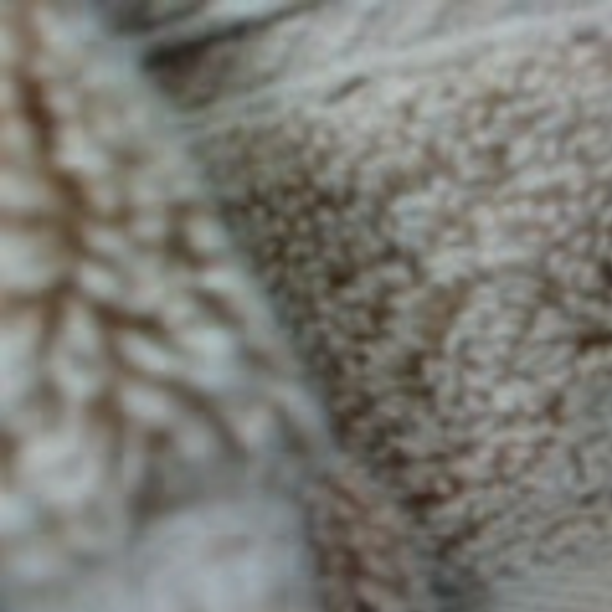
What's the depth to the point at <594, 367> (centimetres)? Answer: About 6.4 cm
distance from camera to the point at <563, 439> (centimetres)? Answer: About 6.6 cm
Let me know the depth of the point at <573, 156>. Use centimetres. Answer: About 6.0 cm
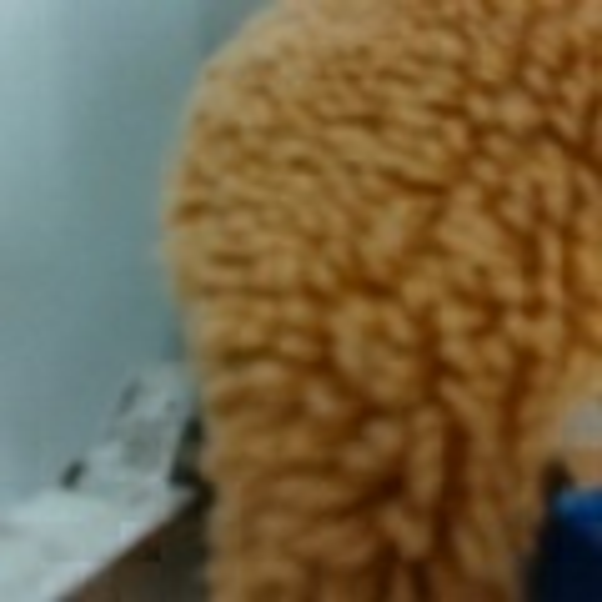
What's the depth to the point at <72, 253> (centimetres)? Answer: About 12.9 cm
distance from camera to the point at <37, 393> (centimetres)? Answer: About 13.7 cm
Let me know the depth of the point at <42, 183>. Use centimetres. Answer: About 12.5 cm
